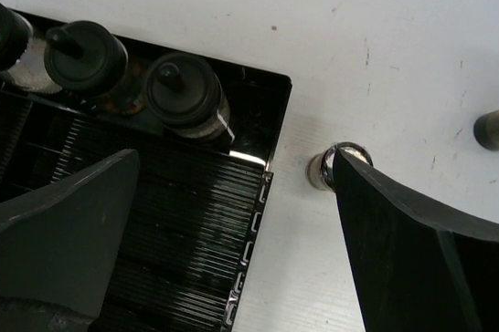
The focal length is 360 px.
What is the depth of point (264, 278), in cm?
36.1
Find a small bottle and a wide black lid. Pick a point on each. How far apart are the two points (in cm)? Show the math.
Small bottle: pixel (0, 45), depth ~ 29.9 cm
Wide black lid: pixel (86, 58), depth ~ 29.2 cm
Gap in the image plane ~ 7.8 cm
Depth gap = 29.9 - 29.2 = 0.7 cm
Total distance = sqrt(gap in the image plane**2 + depth gap**2) = sqrt(7.8**2 + 0.7**2) = 7.8 cm
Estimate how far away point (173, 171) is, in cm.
37.8
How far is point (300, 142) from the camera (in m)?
0.388
